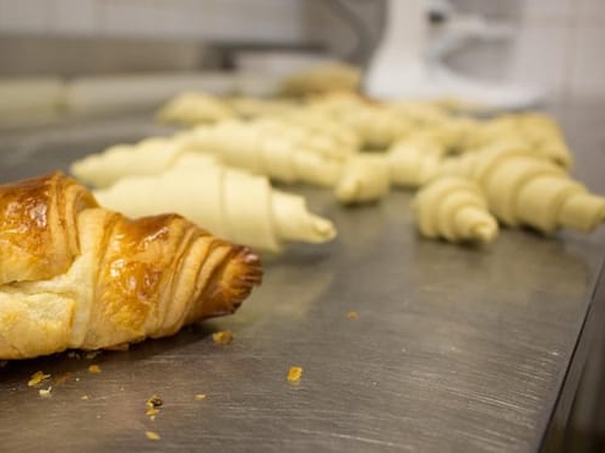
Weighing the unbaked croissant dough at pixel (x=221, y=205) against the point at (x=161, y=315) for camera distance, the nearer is the point at (x=161, y=315).
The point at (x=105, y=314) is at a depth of 0.44 meters.
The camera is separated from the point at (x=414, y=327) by 0.47 meters.
